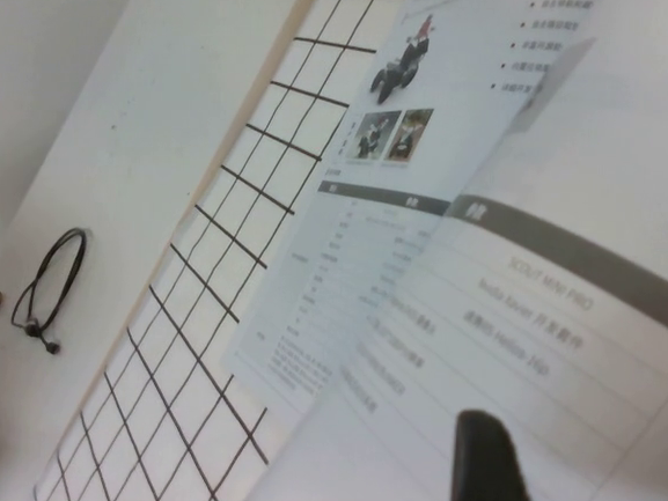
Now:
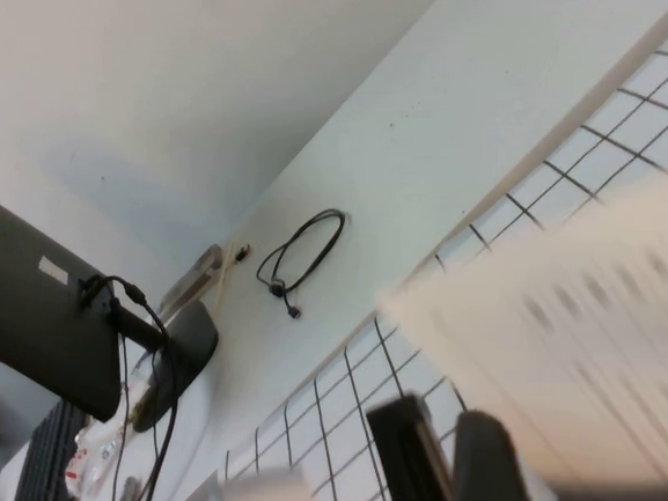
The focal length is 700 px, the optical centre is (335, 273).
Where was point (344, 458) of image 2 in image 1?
[119, 482]
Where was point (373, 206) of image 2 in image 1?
[110, 214]
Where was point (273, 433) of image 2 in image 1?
[50, 482]
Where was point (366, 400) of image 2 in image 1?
[131, 414]
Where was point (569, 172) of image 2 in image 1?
[267, 131]
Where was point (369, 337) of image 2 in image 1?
[125, 348]
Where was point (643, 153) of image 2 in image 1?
[321, 95]
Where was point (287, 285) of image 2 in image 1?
[41, 322]
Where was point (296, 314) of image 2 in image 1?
[55, 349]
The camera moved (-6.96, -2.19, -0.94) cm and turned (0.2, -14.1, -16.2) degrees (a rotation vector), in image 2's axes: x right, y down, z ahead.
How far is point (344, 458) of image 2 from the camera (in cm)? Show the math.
Match in image 1: (119, 482)
Lens distortion: small
Corrected for the turn = (119, 482) rotated by (-0.2, 14.1, 16.2) degrees = (249, 432)
Shift in x = 249 − 344 = -95 px
Pixels from centre = 249 − 335 = -86 px
Depth = (focal length × move right − pixels from centre × move ahead) ÷ shift = (700 × (-6.96) − (-86) × (-0.94)) ÷ (-95) = (-4872 − 80.84) ÷ (-95) = -4952.84 ÷ (-95) = 52.1 cm
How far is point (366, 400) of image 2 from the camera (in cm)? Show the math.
Match in image 1: (131, 414)
Lens distortion: small
Corrected for the turn = (131, 414) rotated by (-0.2, 14.1, 16.2) degrees = (277, 374)
Shift in x = 277 − 366 = -89 px
Pixels from centre = 277 − 335 = -58 px
Depth = (focal length × move right − pixels from centre × move ahead) ÷ shift = (700 × (-6.96) − (-58) × (-0.94)) ÷ (-89) = (-4872 − 54.52) ÷ (-89) = -4926.52 ÷ (-89) = 55.4 cm
